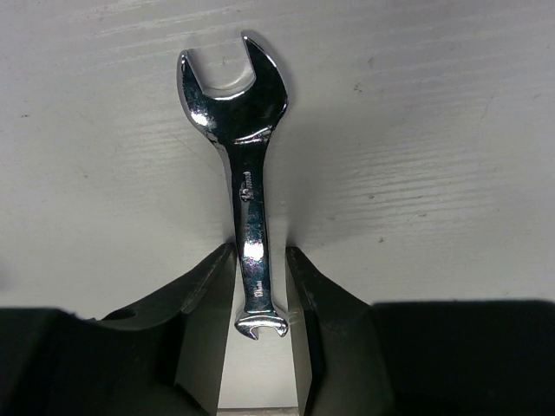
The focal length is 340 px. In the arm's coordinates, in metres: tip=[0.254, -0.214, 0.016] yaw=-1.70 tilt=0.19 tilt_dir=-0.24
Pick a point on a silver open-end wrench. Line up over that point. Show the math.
Silver open-end wrench: pixel (239, 120)
Spot straight below the gripper: (261, 251)
Error right in the image: about -0.005 m
Error up in the image: about 0.064 m
Image right, in the arm's axes = (cos(yaw), sin(yaw)) = (cos(-1.70), sin(-1.70)) = (-0.129, -0.992)
Image up, in the arm's axes = (-sin(yaw), cos(yaw)) = (0.992, -0.129)
Move = error right * image right + error up * image up = -0.005 * (-0.129, -0.992) + 0.064 * (0.992, -0.129) = (0.064, -0.003) m
Goal = tip + move = (0.254, -0.214) + (0.064, -0.003) = (0.318, -0.217) m
Length of the move = sqrt(0.064^2 + (-0.003)^2) = 0.064 m
Lined up before the move (within 0.02 m)? 0.064 >= 0.02, so no
